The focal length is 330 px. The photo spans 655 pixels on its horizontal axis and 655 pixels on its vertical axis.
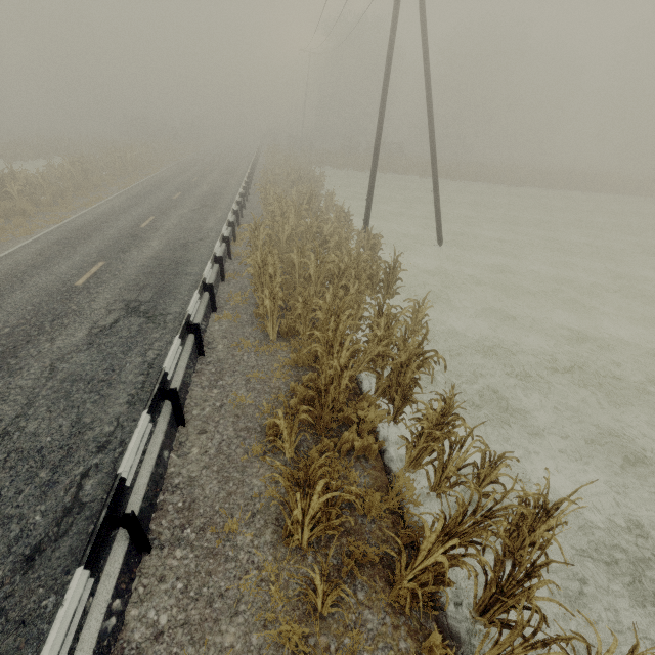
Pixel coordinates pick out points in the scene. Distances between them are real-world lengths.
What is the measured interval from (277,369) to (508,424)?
5114 millimetres

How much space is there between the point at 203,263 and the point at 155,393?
7322 mm

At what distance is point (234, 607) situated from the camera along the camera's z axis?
373 cm

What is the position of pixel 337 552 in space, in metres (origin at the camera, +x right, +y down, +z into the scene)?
(0.13, 2.93, 4.28)

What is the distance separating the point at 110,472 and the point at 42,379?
9.43 ft

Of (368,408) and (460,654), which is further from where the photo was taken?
(368,408)

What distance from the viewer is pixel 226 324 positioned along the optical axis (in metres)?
8.65

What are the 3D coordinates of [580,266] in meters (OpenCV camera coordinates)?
(12.30, -2.96, 15.90)

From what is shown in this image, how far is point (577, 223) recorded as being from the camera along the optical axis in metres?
23.0

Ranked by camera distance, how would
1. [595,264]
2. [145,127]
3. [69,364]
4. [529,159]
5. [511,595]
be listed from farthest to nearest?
[529,159], [145,127], [595,264], [69,364], [511,595]

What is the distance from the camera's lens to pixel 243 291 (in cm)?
1036

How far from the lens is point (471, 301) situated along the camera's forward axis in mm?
12008

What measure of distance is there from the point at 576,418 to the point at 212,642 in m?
7.95

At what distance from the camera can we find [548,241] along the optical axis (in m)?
19.2

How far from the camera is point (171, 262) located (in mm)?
11359

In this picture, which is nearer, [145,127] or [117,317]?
[117,317]

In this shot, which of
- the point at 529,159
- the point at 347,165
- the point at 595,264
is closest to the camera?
the point at 595,264

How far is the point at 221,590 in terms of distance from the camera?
3.87 meters

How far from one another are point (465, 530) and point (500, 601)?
0.73 m

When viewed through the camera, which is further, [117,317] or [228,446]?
[117,317]

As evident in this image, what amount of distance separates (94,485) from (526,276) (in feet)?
53.0
